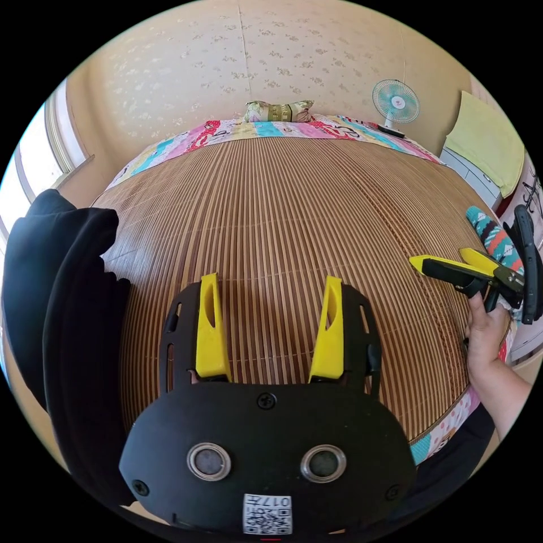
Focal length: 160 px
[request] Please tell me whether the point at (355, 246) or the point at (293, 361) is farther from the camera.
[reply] the point at (355, 246)
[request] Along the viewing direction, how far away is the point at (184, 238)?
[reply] 20.3 centimetres
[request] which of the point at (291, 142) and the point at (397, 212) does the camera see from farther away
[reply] the point at (291, 142)
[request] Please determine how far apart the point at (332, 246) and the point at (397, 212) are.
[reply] 17.9 centimetres
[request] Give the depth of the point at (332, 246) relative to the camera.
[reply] 18.7 centimetres
